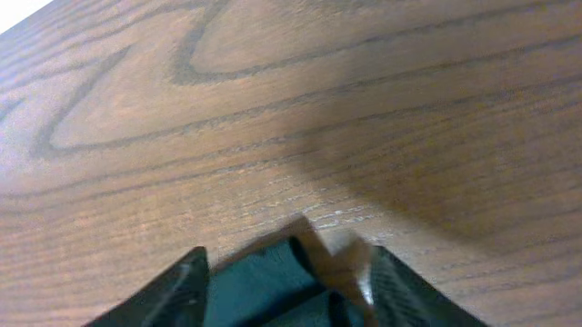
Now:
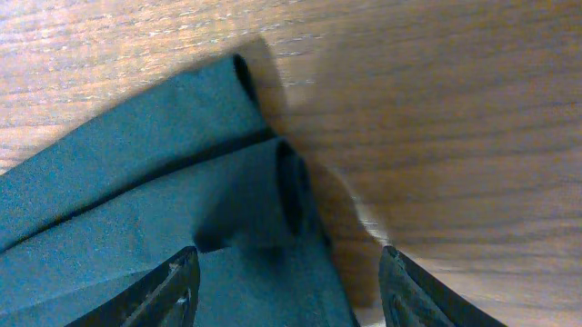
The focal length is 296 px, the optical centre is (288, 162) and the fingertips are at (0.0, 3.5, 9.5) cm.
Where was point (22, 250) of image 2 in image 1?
out of view
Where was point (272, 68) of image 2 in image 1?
[317, 237]
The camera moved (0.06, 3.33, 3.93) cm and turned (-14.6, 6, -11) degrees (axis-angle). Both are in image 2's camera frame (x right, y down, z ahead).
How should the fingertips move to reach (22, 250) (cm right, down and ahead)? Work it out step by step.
Match in image 1: out of view, so can't triangulate
Depth ≈ 14.4 cm
Right of the camera ≈ -13.1 cm
Down from the camera ≈ 4.3 cm
Offset = (right, down, depth) - fingertips = (-13.1, 4.3, 14.4) - (0.0, 3.5, 9.5) = (-13.1, 0.8, 4.9) cm
Between the fingers? no
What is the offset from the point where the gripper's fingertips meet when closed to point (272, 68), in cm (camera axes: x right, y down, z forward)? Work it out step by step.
Match in image 1: (317, 237)
Lens distortion: small
Without the rotation = (317, 237) rotated by (14.6, -6, 11) degrees = (278, 161)
Disparity in y = 161 - 68 = 93 px
Pixels from centre = 161 - 162 = -1 px
Depth = (focal length · move down - pixels from centre · move ahead) / disparity = (296 · 3.33 - (-1) · 3.93) / 93 = (985.68 - (-3.93)) / 93 = 989.61 / 93 = 10.6 cm
Right of the camera = (x - centre x) · depth / focal length = (272 - 288) · 10.6 / 296 = -0.6 cm
Down from the camera = (y - centre y) · depth / focal length = (68 - 162) · 10.6 / 296 = -3.4 cm
Offset = (right, down, depth) - fingertips = (-0.6, -3.4, 10.6) - (0.0, 3.5, 9.5) = (-0.6, -6.9, 1.1) cm
Between the fingers? no
